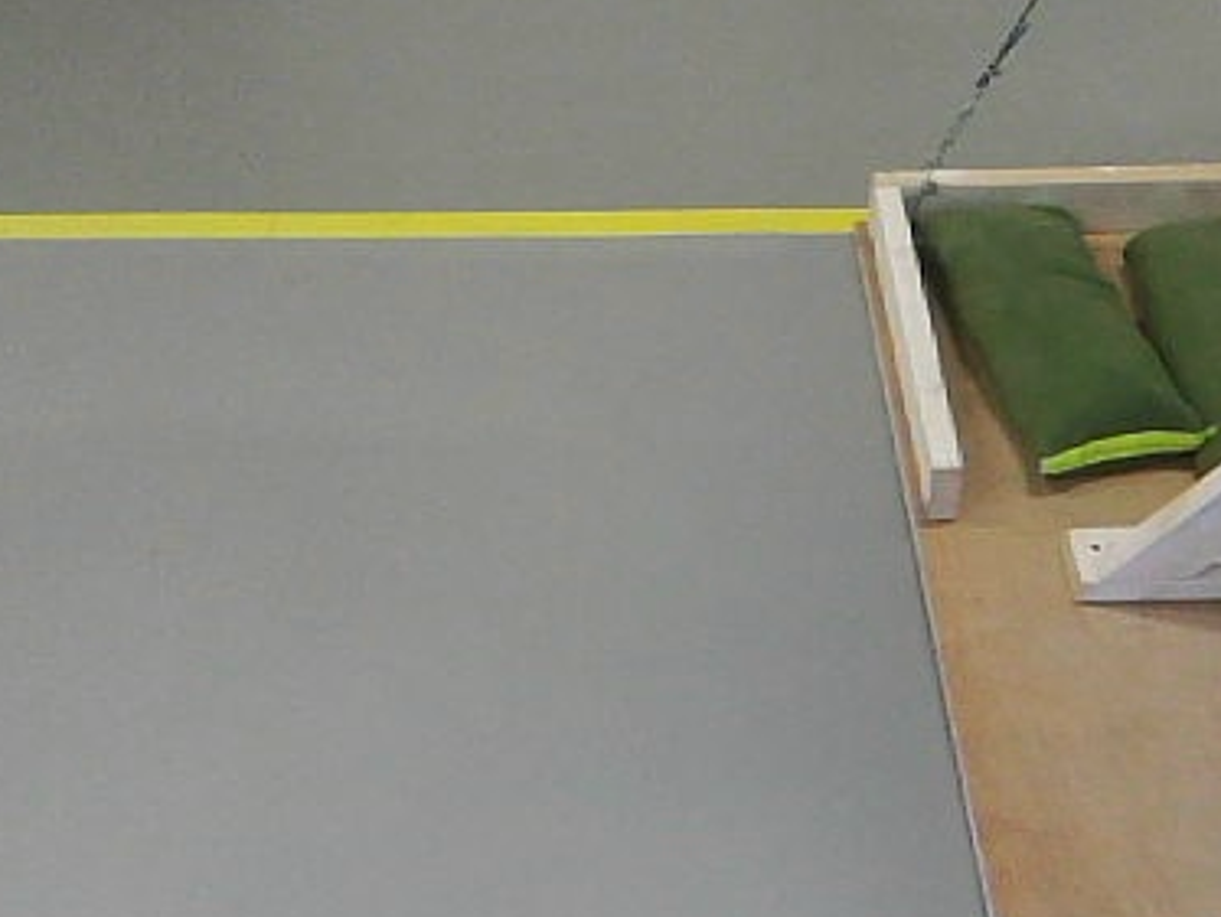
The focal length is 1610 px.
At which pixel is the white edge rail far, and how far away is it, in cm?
(1105, 197), 206.9 cm
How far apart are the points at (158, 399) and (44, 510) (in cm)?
20.9
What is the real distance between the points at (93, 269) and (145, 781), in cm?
85.6
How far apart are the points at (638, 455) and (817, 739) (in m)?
0.456
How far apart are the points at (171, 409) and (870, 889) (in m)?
1.039
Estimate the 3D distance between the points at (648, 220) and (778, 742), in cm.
87.7
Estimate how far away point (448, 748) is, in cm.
159.2
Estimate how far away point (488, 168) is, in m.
2.212
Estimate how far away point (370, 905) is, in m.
1.481
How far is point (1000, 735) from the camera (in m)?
1.557
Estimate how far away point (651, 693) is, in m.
1.630
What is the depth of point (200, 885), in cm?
149.1
